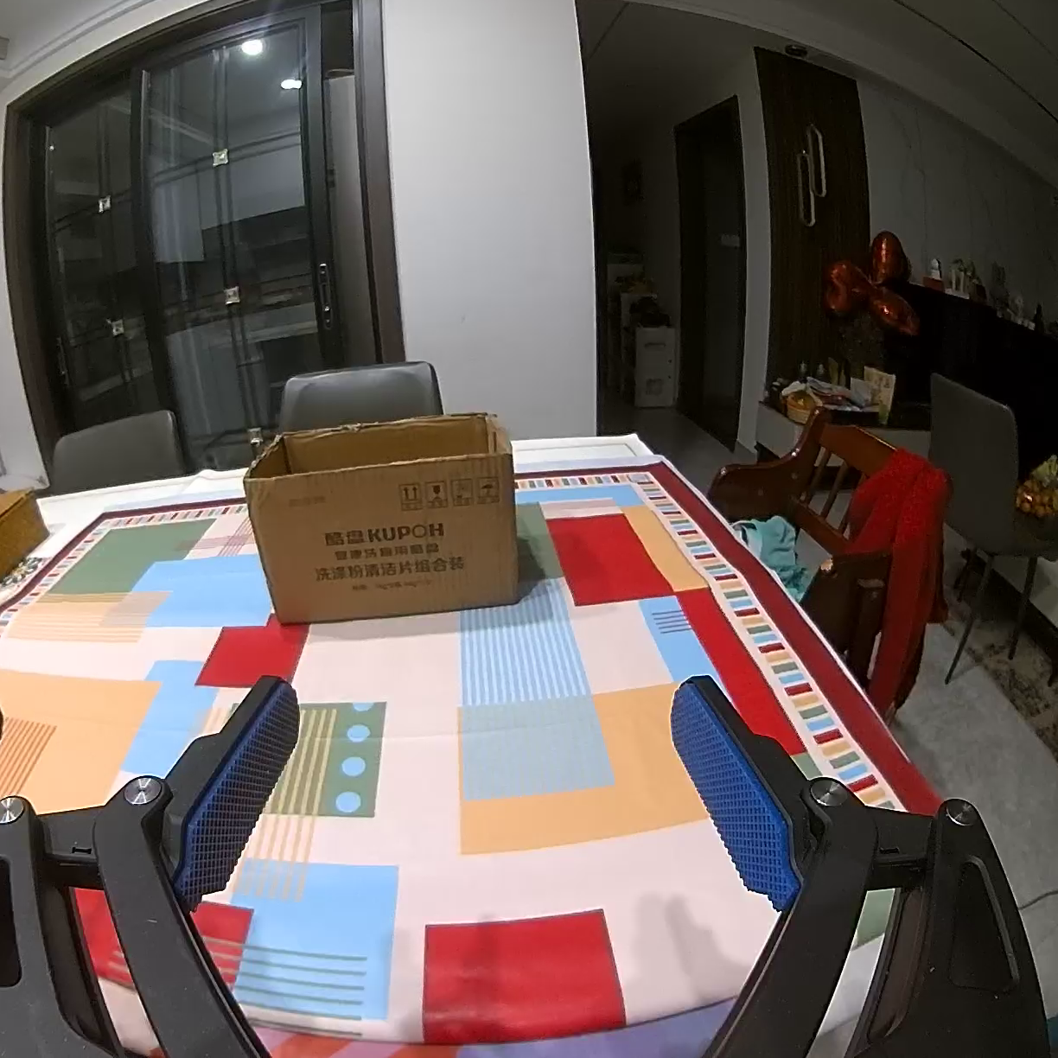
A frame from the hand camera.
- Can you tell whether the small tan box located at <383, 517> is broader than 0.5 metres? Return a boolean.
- false
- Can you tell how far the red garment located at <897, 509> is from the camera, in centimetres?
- 60.2 centimetres.
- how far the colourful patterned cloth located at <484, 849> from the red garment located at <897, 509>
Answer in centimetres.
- Roughly 71.3 centimetres in a straight line.
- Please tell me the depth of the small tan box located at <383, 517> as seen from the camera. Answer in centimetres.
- 44.4 centimetres or so.
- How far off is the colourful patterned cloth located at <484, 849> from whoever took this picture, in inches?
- Close to 11.0 inches.
